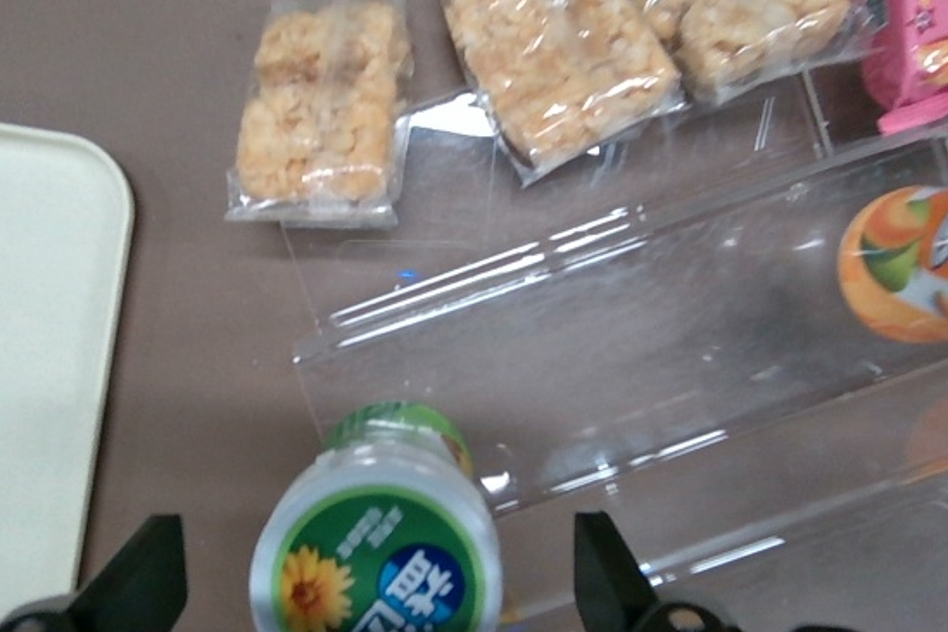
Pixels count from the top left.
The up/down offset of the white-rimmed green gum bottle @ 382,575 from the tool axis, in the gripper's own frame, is 0.5 cm down.
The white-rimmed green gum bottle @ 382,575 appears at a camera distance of 14.1 cm.
